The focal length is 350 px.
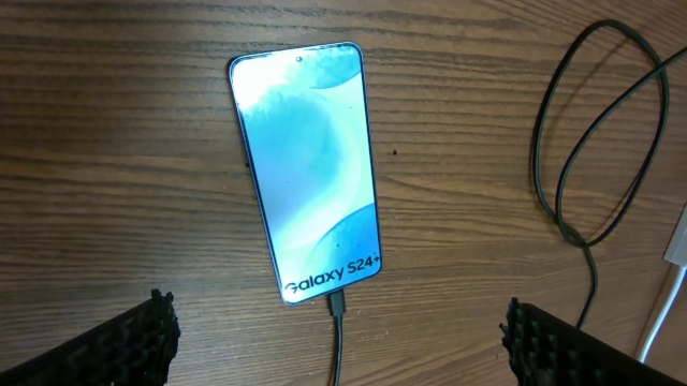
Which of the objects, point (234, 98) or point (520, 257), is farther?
point (520, 257)

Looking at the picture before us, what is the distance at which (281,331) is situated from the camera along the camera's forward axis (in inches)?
9.76

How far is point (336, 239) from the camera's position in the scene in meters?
0.23

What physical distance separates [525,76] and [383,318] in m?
0.22

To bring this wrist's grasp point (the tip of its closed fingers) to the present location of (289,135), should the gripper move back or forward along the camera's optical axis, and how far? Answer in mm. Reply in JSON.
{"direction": "forward", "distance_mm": 104}

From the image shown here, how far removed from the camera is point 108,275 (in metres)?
0.19

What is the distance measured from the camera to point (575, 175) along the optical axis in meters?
0.33

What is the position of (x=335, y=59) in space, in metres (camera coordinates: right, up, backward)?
(-0.005, 0.075, -0.195)

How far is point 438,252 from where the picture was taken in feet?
0.93

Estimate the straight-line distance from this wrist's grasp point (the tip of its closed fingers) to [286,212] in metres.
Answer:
0.12

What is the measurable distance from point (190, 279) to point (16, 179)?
0.318ft

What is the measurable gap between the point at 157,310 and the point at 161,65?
0.13 m

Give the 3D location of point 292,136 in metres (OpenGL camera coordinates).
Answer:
(-0.030, 0.033, -0.200)

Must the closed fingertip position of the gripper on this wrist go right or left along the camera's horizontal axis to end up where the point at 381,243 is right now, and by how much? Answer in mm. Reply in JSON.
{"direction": "right", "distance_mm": 27}

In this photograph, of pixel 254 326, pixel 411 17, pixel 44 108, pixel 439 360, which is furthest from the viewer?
pixel 439 360

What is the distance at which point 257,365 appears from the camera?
0.814 feet

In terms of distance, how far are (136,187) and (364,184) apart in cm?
13.0

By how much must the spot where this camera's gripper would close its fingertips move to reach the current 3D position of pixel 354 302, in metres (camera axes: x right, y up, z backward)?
(0.009, -0.049, -0.171)

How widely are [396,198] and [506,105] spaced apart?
0.11 metres

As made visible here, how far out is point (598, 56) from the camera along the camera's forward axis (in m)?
0.29

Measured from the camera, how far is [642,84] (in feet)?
1.02

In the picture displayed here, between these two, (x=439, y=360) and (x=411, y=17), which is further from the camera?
(x=439, y=360)

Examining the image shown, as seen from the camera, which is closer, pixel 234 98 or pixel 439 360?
pixel 234 98

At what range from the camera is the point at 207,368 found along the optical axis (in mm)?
233

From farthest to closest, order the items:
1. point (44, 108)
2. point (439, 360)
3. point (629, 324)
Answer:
point (629, 324), point (439, 360), point (44, 108)

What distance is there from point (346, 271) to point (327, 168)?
7.6 centimetres

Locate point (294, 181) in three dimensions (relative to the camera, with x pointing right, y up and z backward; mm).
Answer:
(-30, 7, -209)
